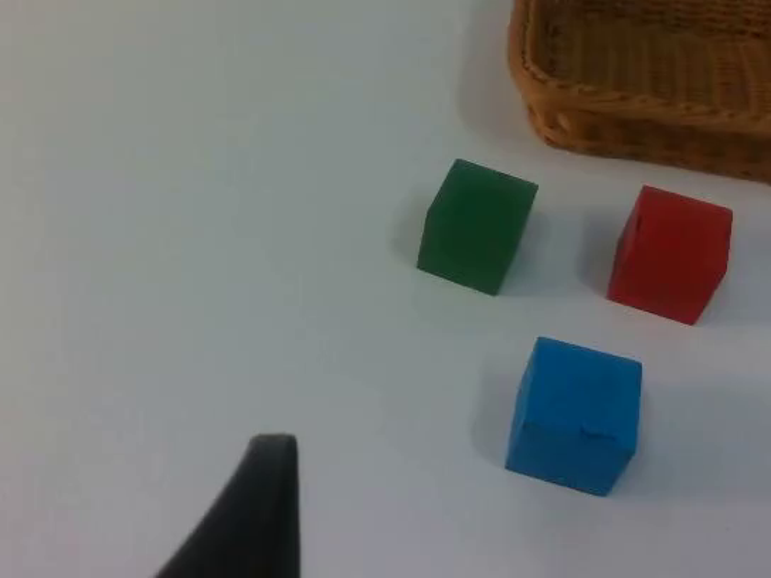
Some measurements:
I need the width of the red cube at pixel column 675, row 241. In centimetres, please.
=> About 5.7 cm
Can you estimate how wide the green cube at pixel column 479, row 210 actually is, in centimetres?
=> About 5.1 cm
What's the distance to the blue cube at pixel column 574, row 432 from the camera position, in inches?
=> About 15.3 in
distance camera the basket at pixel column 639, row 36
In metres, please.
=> About 0.645 m
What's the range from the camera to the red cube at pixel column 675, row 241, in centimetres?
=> About 46.4 cm
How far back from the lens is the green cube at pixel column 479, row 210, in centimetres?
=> About 47.3 cm
